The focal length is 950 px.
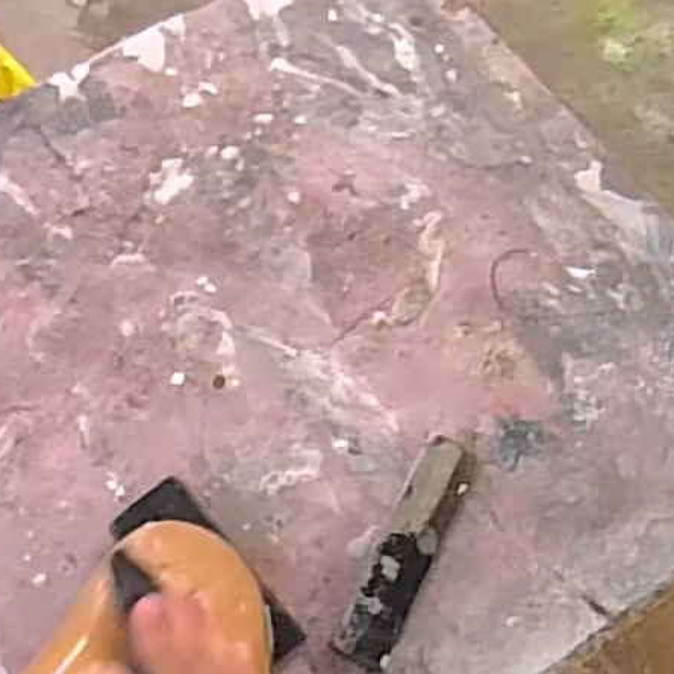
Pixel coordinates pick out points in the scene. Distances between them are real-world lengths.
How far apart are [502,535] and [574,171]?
12.05 inches

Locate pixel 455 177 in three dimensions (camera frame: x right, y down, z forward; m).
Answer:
(0.093, -0.125, 0.763)

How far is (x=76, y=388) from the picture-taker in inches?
26.29

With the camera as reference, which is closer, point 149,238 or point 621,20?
point 149,238

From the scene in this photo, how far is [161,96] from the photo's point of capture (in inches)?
31.05

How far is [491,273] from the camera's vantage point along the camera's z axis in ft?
2.380

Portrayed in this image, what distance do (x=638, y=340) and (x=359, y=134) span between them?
10.76 inches

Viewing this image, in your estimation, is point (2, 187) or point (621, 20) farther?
point (621, 20)

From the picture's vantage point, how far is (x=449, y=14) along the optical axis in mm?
838

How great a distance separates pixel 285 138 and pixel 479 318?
0.217 meters

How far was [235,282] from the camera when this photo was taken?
0.712 meters

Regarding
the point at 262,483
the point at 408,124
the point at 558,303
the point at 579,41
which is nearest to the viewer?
the point at 262,483

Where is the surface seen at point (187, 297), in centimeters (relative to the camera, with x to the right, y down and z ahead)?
(-11.1, -2.9, 70.4)

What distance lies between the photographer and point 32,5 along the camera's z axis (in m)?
1.730

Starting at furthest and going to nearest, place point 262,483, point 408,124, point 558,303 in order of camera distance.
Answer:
1. point 408,124
2. point 558,303
3. point 262,483

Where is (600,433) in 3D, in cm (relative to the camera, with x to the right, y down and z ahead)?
(18.6, 6.9, 67.2)

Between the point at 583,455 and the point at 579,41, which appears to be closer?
the point at 583,455

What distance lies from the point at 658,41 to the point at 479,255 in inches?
46.79

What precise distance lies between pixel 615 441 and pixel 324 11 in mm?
442

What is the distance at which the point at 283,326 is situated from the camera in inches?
27.41

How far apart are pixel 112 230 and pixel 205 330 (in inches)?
4.47

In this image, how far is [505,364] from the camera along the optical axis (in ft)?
2.278

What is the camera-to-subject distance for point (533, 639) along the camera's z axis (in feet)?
1.984
